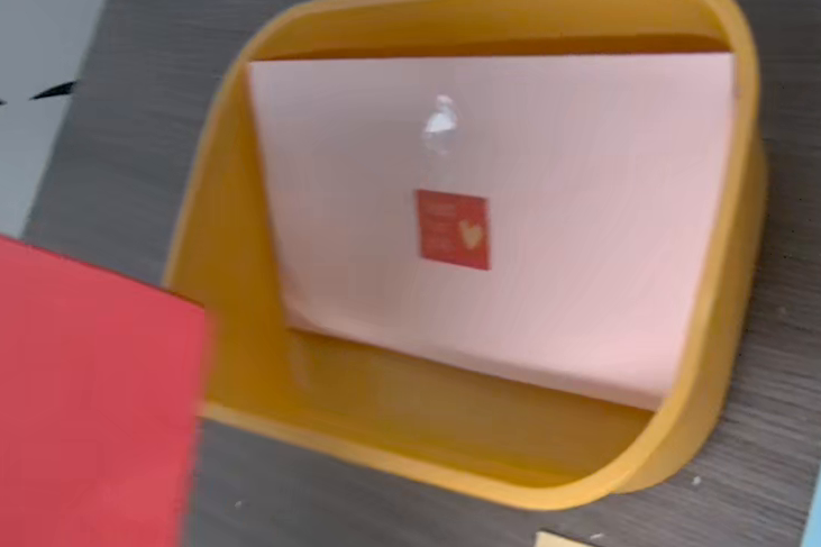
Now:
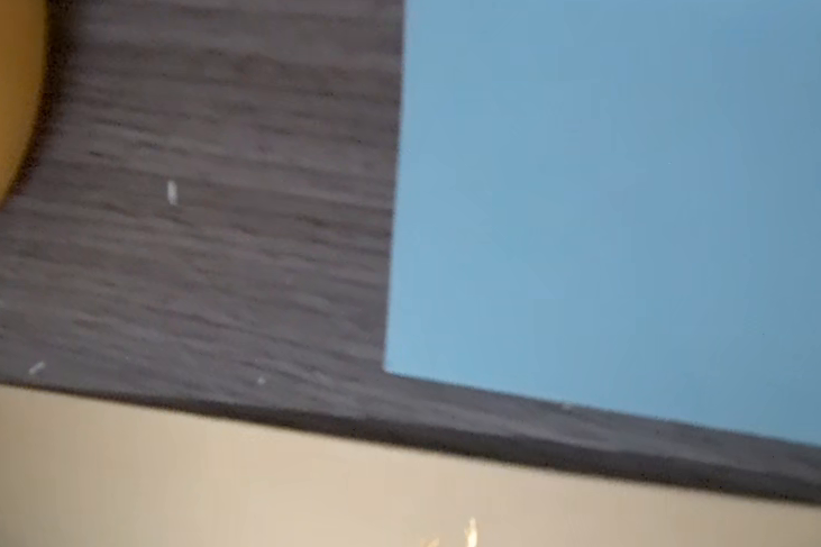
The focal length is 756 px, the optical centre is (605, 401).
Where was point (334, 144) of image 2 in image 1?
[780, 481]
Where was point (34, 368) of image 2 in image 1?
[596, 536]
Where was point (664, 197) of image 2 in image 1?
out of view
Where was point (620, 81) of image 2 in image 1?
out of view
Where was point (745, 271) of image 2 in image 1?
out of view
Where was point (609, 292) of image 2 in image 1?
out of view
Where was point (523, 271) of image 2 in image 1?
out of view
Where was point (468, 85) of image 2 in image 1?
out of view
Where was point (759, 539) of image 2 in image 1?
out of view
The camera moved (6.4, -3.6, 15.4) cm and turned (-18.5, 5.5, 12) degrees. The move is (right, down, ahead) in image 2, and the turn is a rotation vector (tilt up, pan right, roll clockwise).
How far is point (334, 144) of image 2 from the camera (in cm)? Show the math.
Match in image 1: (780, 481)
Lens distortion: small, but non-square pixels can throw off triangulation
Depth by eye ≈ 9.4 cm
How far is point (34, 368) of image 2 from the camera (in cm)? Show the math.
Match in image 1: (596, 536)
Lens distortion: small, but non-square pixels can throw off triangulation
Depth by eye ≈ 12.4 cm
